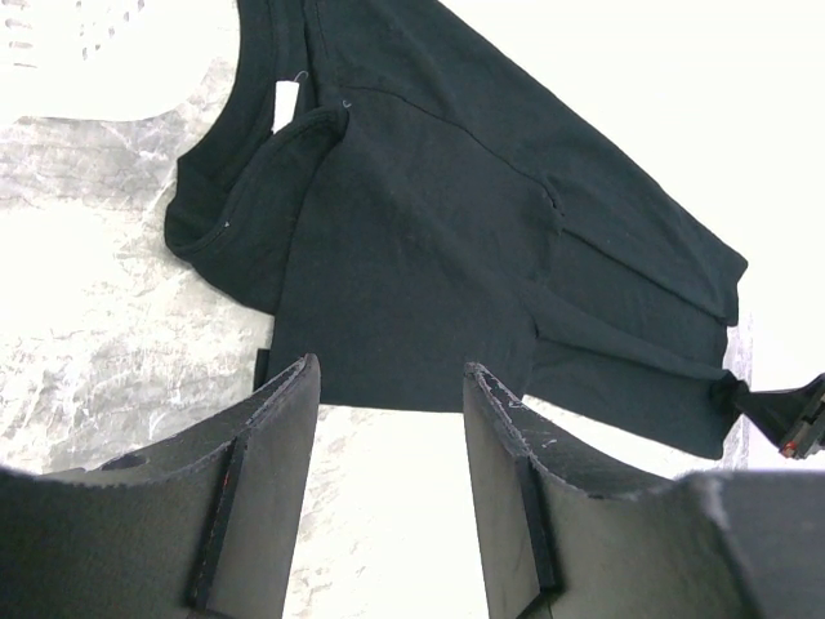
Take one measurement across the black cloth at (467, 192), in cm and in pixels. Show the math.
Real size ≈ 29.1 cm
Edge pixels: (437, 410), (489, 42)
Size in the image = √((489 - 437)² + (410 - 42)²) = 372 px
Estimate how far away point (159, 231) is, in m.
0.266
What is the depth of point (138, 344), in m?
0.260
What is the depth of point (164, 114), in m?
0.267
